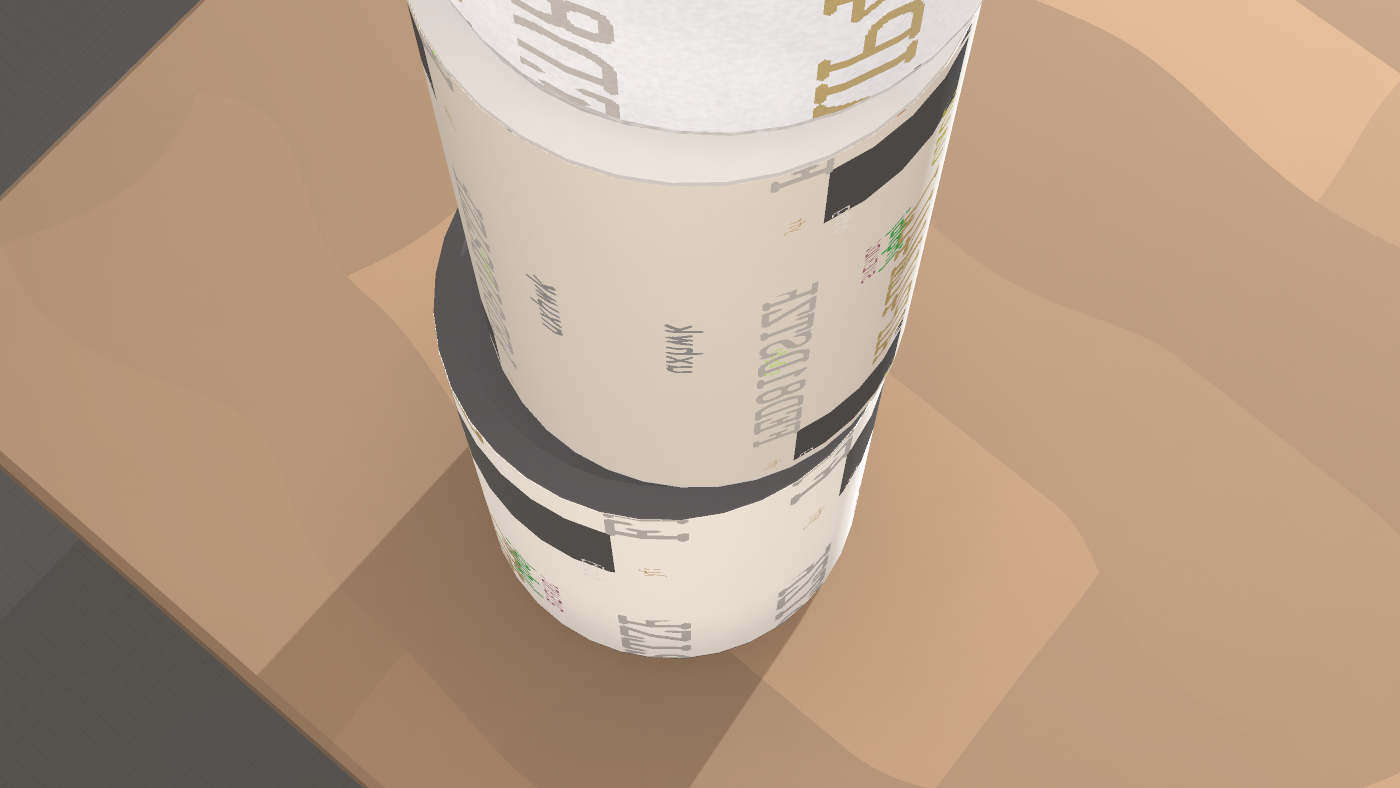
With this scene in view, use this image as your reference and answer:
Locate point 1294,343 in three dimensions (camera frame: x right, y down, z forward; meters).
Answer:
(0.123, -0.010, 0.484)

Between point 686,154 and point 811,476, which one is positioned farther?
point 811,476

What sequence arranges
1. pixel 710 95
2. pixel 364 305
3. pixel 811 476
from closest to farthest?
1. pixel 710 95
2. pixel 811 476
3. pixel 364 305

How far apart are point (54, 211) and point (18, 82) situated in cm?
105.0

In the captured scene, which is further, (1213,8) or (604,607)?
(1213,8)

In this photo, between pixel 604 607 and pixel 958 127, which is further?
pixel 958 127

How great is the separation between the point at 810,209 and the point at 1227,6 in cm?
27.6

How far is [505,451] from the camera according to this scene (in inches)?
14.35

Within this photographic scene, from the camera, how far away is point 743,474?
35.1 cm

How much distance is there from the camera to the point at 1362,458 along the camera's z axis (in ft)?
1.560

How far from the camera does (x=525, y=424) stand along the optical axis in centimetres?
36.2

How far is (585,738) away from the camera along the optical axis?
1.501ft

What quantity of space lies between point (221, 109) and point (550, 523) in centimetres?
16.3

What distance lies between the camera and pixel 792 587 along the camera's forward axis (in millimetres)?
436

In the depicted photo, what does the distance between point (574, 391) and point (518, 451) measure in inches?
1.56

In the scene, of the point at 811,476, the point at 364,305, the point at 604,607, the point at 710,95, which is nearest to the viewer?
the point at 710,95

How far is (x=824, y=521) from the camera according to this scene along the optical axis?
408 mm

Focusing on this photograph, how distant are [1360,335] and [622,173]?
27.8 centimetres

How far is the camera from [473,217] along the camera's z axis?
0.295 metres

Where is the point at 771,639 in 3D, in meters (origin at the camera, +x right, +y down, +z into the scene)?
(0.014, 0.049, 0.464)

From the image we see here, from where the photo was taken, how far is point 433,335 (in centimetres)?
48.4

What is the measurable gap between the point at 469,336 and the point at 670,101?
14.0 cm

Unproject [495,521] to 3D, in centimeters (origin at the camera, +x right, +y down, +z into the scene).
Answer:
(-3.8, 2.4, 43.7)
